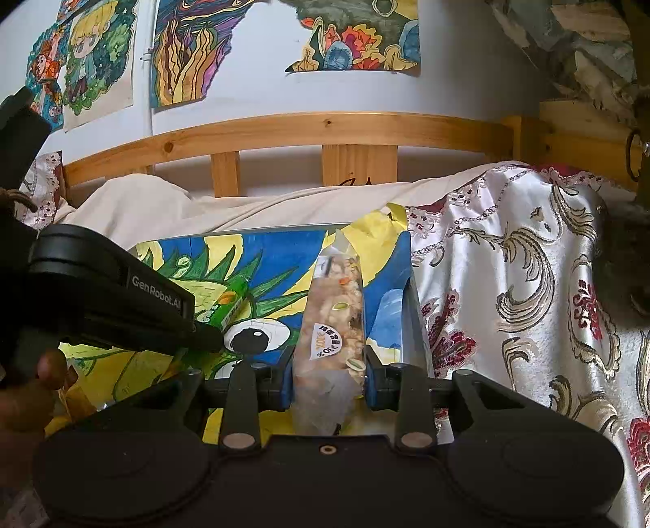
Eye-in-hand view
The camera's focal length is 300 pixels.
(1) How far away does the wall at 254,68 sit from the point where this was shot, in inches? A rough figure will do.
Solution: roughly 17 inches
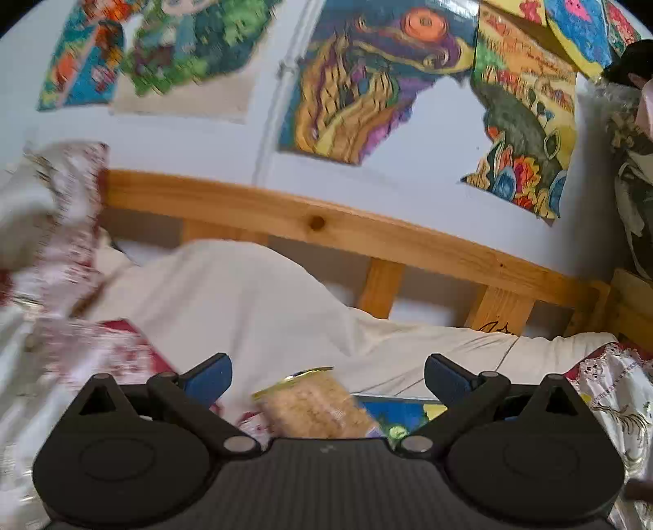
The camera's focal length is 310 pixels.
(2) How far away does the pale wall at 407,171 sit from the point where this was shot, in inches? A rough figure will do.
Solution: roughly 17 inches
